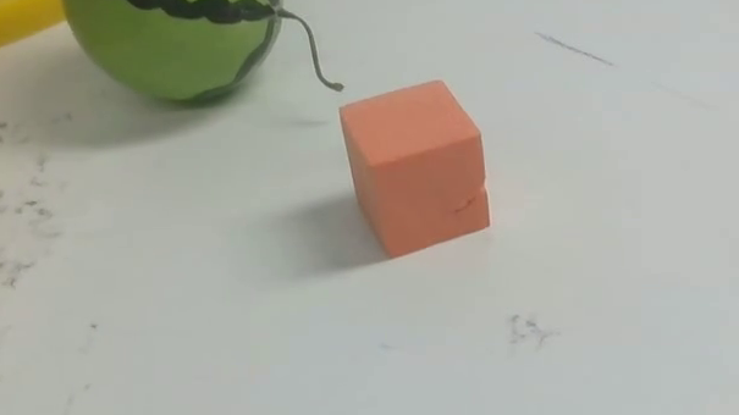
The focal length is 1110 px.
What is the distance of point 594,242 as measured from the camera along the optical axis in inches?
13.19

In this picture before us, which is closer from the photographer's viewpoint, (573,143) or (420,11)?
(573,143)

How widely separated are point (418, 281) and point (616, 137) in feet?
0.307

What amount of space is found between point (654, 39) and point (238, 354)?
0.678ft

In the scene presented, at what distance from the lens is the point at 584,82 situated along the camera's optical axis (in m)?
0.405

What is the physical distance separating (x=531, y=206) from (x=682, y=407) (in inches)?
3.75

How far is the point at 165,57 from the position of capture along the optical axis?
1.288 ft

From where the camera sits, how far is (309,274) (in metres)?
0.342

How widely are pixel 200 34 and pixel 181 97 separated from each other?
0.104ft

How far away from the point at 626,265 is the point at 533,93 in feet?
0.333

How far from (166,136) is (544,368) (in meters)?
0.183

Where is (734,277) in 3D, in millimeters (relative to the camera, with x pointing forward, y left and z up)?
(313, -106, -20)

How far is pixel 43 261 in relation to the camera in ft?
1.204

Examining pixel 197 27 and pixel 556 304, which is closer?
pixel 556 304

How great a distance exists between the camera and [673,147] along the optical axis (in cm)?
36.7

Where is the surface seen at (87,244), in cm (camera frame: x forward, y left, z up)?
(37.1, 9.1, -1.3)

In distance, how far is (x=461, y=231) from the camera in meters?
0.345

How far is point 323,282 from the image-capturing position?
0.338m

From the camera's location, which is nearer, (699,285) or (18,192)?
(699,285)

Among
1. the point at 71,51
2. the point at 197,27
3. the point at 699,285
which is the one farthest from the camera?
the point at 71,51

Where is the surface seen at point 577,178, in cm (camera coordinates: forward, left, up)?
(36.1, -6.8, 1.0)

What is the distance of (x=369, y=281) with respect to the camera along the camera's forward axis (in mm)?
336

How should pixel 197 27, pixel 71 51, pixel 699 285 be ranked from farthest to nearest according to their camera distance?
pixel 71 51
pixel 197 27
pixel 699 285
